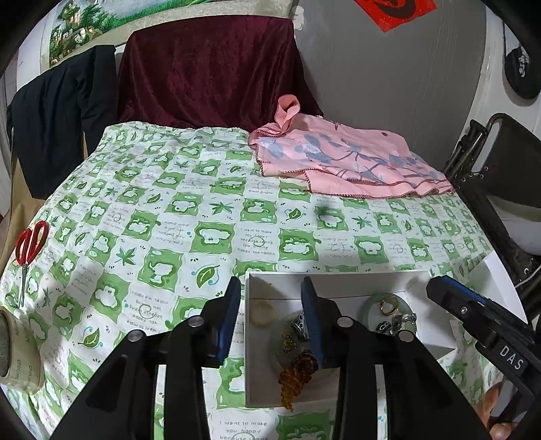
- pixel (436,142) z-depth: 59 centimetres
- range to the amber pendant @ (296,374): 11 centimetres
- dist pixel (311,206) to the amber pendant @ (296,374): 21 centimetres
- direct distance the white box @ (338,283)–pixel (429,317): 11 centimetres
